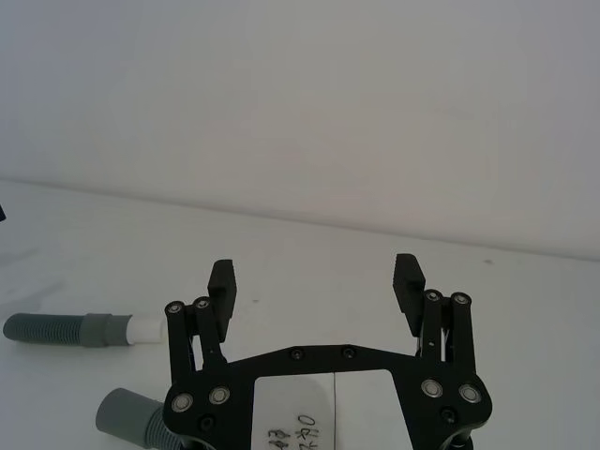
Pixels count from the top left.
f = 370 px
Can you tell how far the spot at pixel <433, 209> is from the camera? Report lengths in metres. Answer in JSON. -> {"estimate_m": 0.428}
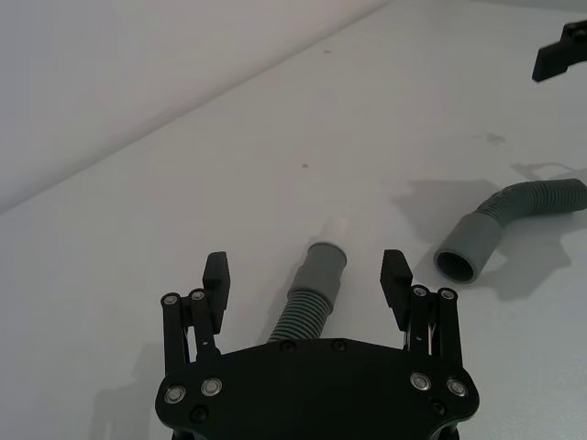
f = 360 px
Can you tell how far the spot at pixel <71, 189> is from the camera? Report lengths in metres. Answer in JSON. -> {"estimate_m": 0.282}
